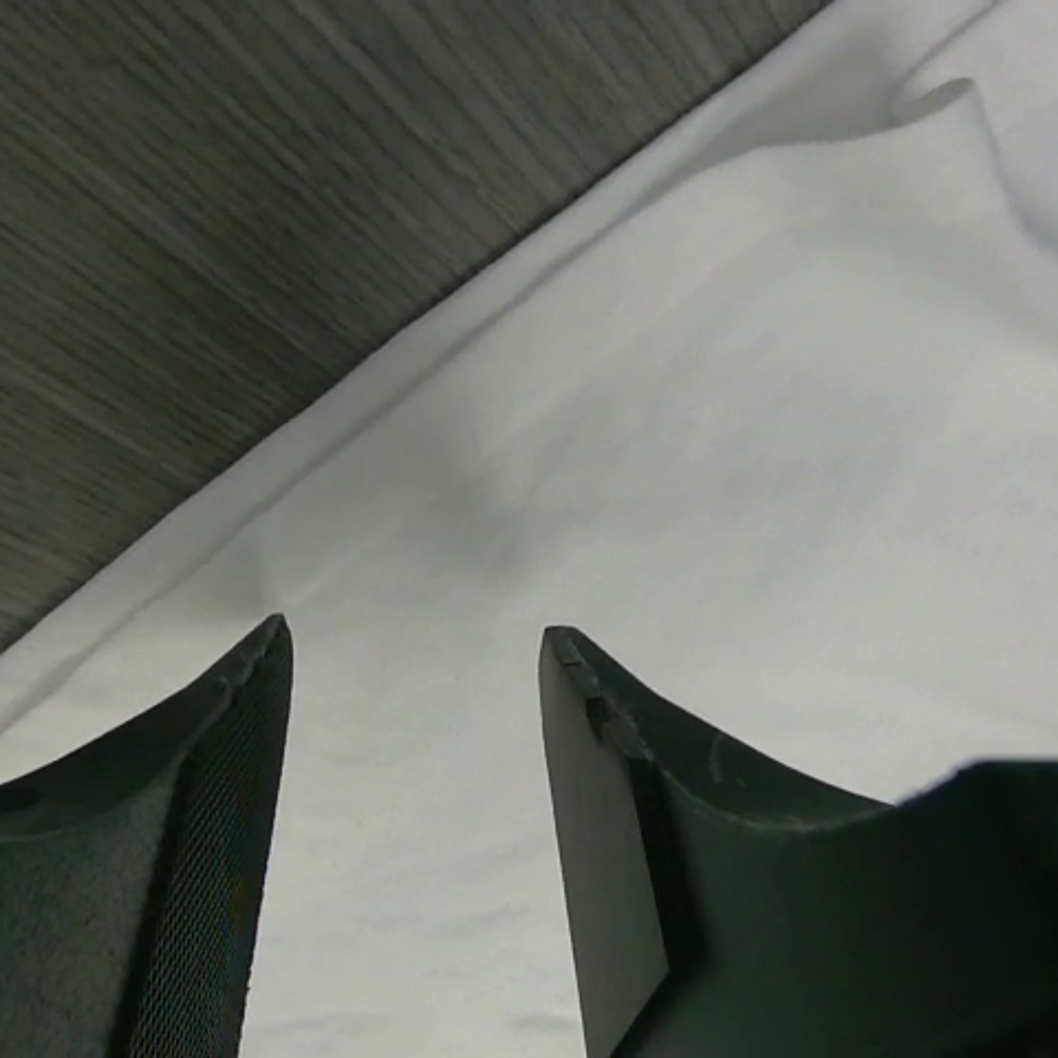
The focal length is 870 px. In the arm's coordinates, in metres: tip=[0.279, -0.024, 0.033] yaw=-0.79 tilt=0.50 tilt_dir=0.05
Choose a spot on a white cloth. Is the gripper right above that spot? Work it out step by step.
White cloth: pixel (783, 424)
Going straight down, the gripper lands at: (383, 575)
Error right in the image ≈ 0.088 m
Error up in the image ≈ 0.021 m
Image right, in the arm's axes = (cos(yaw), sin(yaw)) = (cos(-0.79), sin(-0.79)) = (0.704, -0.710)
Image up, in the arm's axes = (-sin(yaw), cos(yaw)) = (0.710, 0.704)
Move = error right × image right + error up × image up = 0.088 × (0.704, -0.710) + 0.021 × (0.710, 0.704) = (0.077, -0.048) m
New position = tip + move = (0.279, -0.024) + (0.077, -0.048) = (0.356, -0.072) m
Length of the move = √(0.077² + (-0.048)²) = 0.091 m
Lined up (within 0.02 m)? 0.091 ≥ 0.02, so no
